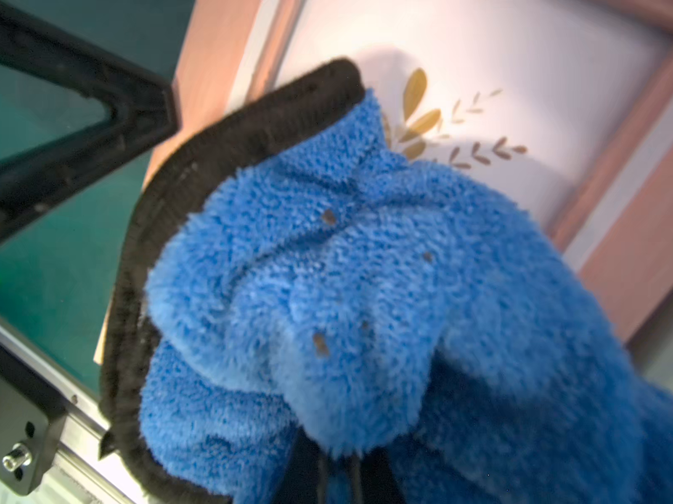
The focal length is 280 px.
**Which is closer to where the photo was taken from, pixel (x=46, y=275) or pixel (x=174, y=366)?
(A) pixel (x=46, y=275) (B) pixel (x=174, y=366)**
(B) pixel (x=174, y=366)

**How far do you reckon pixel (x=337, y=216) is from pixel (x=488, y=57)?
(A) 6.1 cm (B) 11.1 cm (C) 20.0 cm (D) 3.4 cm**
(A) 6.1 cm

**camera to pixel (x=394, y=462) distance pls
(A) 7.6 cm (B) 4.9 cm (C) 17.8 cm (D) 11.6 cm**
(A) 7.6 cm

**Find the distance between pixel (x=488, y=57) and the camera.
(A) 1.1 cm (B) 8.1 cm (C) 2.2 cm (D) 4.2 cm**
(B) 8.1 cm

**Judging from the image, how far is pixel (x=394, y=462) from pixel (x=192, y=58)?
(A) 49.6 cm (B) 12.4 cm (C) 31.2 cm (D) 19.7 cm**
(B) 12.4 cm

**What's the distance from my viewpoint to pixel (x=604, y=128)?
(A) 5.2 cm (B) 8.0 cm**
(B) 8.0 cm

